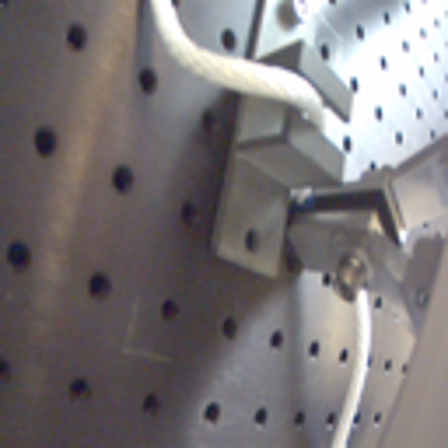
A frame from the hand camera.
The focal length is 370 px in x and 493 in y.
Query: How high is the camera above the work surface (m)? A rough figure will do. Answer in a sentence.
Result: It's 0.10 m up.
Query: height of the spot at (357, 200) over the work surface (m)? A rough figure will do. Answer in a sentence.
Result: Its height is 0.03 m.
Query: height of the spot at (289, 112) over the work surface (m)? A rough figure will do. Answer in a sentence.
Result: Its height is 0.03 m.
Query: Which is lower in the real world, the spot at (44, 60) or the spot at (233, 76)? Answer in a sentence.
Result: It's the spot at (44, 60).
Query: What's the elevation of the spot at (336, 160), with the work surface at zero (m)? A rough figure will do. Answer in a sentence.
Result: Its height is 0.03 m.
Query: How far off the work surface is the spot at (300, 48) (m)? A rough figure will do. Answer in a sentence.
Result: It's 0.03 m up.
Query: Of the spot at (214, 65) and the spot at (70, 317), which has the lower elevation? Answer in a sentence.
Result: The spot at (70, 317) is lower.
